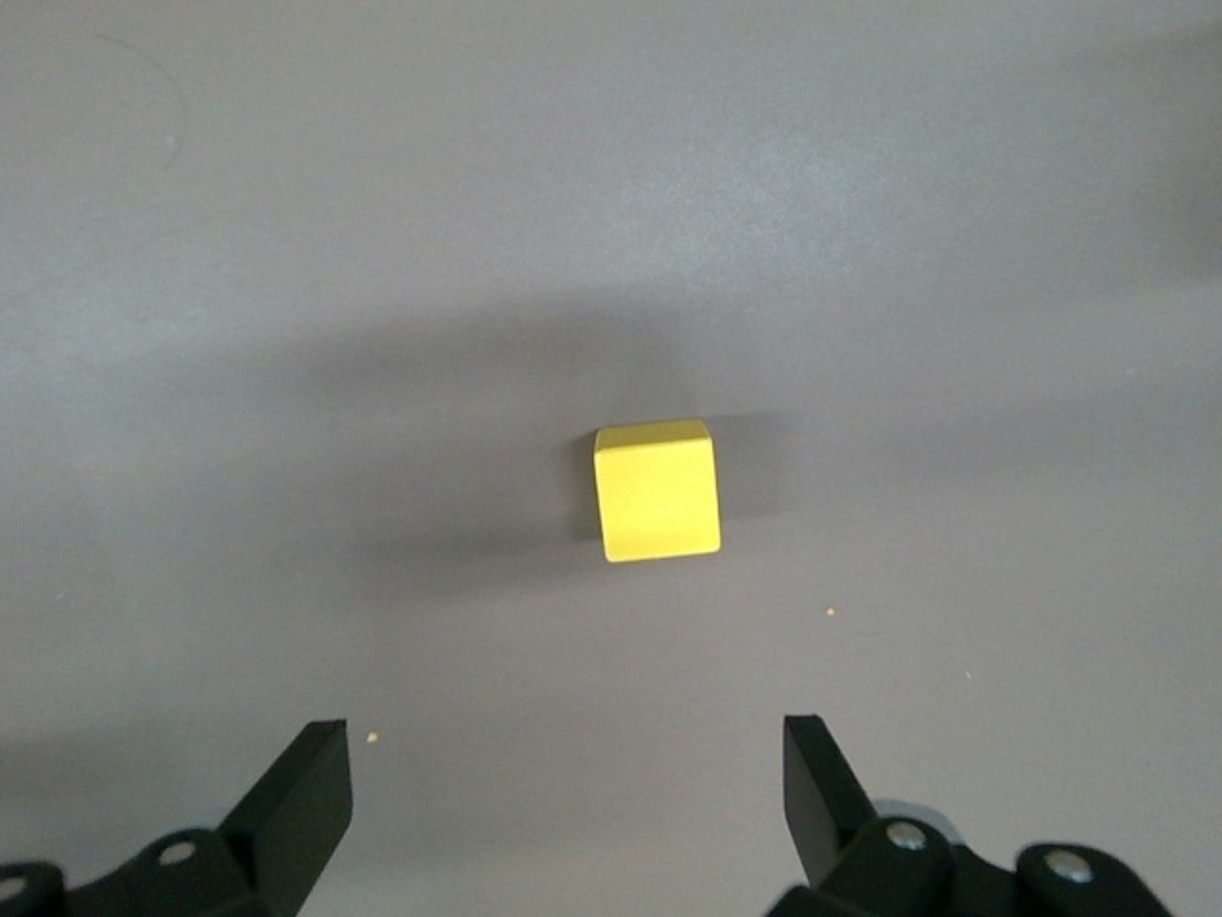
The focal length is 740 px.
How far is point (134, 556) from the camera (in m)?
0.367
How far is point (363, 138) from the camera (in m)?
0.320
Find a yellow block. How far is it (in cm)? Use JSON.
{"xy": [655, 472], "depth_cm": 30.6}
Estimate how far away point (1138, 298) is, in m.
0.332
